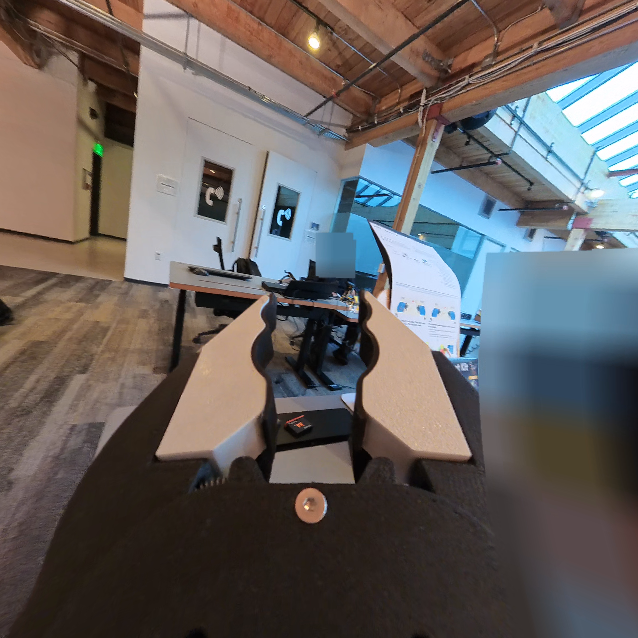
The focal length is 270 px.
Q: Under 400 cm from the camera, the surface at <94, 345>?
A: yes
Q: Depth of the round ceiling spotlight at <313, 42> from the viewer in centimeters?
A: 291 cm
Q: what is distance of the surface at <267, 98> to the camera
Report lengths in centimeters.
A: 358 cm
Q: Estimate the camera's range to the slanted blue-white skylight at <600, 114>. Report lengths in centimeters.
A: 440 cm
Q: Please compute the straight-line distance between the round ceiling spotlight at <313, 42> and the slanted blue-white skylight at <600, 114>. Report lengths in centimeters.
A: 494 cm
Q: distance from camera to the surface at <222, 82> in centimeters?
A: 348 cm
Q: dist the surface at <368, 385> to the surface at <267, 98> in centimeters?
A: 464 cm
